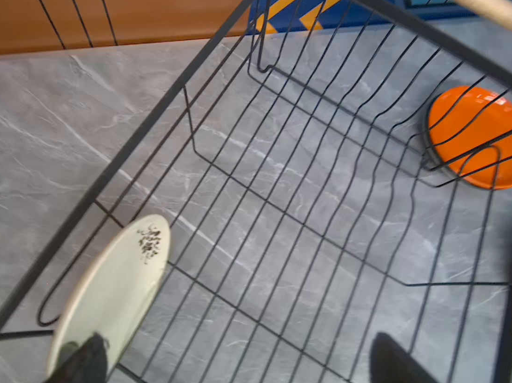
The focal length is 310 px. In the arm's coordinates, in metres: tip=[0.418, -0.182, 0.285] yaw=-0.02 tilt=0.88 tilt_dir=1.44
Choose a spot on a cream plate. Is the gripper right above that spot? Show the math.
Cream plate: at (118, 285)
Going straight down, the gripper lands at: (201, 328)
Offset right in the image ≈ -0.078 m
Offset up in the image ≈ 0.034 m
Image right, in the arm's axes = (cos(yaw), sin(yaw)) = (cos(-0.02), sin(-0.02)) = (1.000, -0.020)
Image up, in the arm's axes = (-sin(yaw), cos(yaw)) = (0.020, 1.000)
Move = offset right × image right + offset up × image up = -0.078 × (1.000, -0.020) + 0.034 × (0.020, 1.000) = (-0.077, 0.036) m
Goal = tip + move = (0.418, -0.182) + (-0.077, 0.036) = (0.341, -0.146) m
Distance to move = √((-0.077)² + 0.036²) = 0.085 m
Lined up (within 0.02 m)? 0.085 ≥ 0.02, so no
